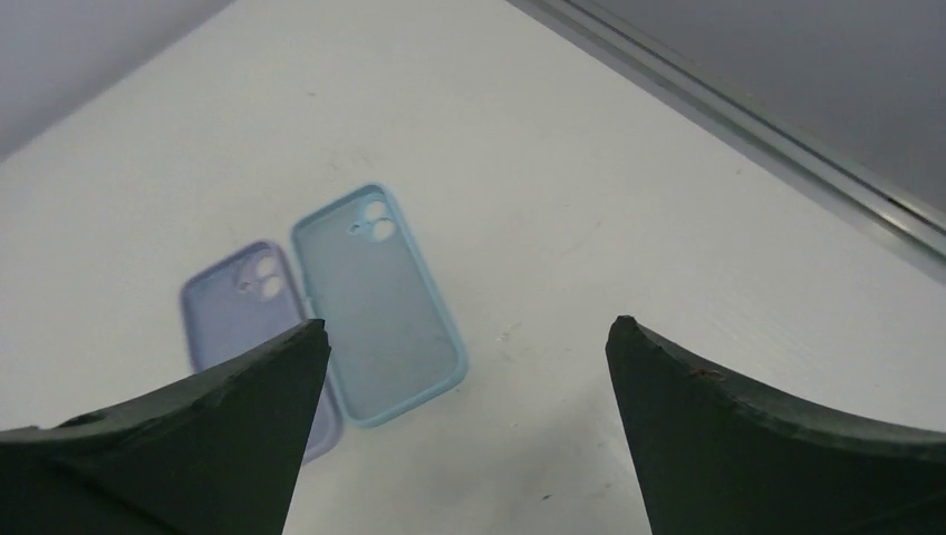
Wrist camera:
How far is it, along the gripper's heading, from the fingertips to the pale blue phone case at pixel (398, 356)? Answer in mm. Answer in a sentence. That'd be 63 mm.
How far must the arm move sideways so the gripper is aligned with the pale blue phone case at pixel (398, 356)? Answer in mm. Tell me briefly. Best guess: 44 mm to the left.
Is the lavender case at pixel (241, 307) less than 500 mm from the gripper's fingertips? yes
